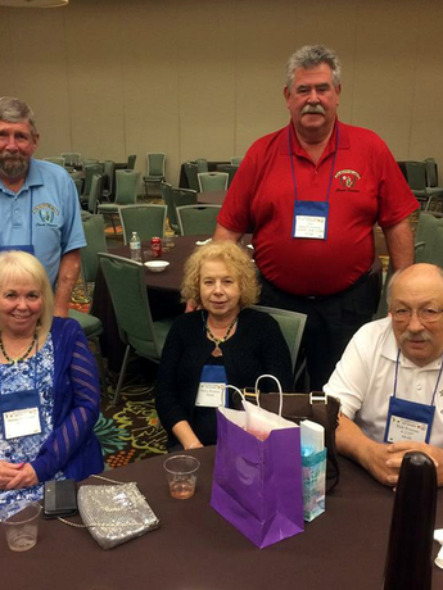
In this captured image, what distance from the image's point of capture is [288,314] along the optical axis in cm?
241

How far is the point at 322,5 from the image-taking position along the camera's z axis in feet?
38.6

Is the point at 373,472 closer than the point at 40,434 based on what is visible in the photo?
Yes

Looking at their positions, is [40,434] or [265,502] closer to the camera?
[265,502]

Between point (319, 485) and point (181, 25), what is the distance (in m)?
12.3

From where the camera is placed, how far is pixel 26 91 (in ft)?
42.5

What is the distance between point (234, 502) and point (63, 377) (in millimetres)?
870

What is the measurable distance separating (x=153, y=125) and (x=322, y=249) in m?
11.1

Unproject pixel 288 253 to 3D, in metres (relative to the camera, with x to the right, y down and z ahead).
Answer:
(0.27, -0.17, 2.53)

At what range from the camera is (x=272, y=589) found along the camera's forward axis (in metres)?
1.16

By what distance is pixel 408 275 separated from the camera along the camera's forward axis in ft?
5.77

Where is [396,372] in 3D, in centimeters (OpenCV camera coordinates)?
(49, 22, 178)

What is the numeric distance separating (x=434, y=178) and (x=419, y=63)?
2.35 metres

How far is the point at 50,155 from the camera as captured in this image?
1329 centimetres

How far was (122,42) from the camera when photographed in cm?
1246

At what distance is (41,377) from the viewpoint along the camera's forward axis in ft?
6.52

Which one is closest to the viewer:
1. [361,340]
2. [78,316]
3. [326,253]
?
[361,340]

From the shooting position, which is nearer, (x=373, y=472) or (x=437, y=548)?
(x=437, y=548)

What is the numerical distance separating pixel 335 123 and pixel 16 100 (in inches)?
51.3

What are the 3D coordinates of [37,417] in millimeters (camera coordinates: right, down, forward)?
(-586, 391, 1961)

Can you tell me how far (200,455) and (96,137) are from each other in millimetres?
12300

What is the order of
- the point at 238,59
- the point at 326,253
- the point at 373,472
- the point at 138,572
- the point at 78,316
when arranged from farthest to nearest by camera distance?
the point at 238,59, the point at 78,316, the point at 326,253, the point at 373,472, the point at 138,572

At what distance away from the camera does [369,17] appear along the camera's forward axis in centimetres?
1170
